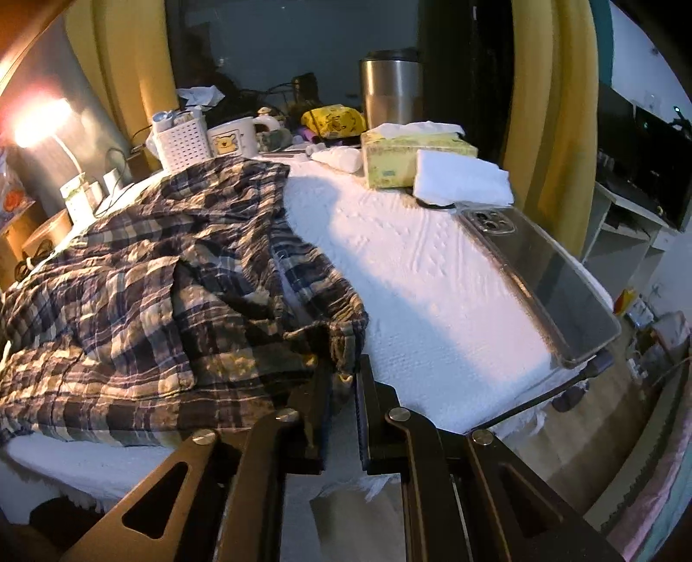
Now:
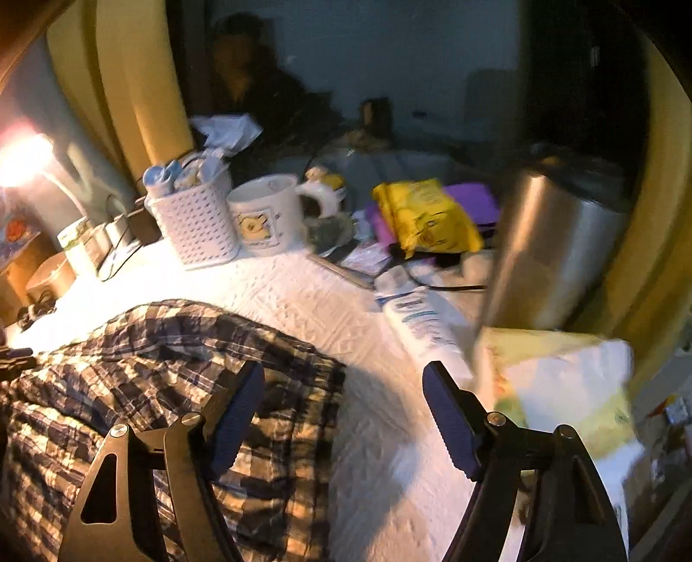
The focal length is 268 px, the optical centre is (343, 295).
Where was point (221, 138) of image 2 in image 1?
[197, 100]
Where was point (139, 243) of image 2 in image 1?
[132, 183]
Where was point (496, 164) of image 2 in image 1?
hidden
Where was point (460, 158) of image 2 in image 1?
hidden
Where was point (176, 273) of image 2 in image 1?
hidden
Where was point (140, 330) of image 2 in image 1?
[156, 191]
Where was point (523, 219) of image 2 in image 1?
[368, 83]
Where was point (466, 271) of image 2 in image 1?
[363, 140]
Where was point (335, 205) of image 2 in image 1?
[278, 126]
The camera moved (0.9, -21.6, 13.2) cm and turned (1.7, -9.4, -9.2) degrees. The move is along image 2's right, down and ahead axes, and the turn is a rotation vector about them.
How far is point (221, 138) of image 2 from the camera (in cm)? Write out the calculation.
Match in image 1: (197, 100)
Lens distortion: too large to triangulate
Estimated depth ≈ 32.0 cm
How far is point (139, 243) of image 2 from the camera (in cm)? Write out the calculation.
Match in image 1: (132, 183)
Lens distortion: too large to triangulate
Estimated depth ≈ 36.2 cm
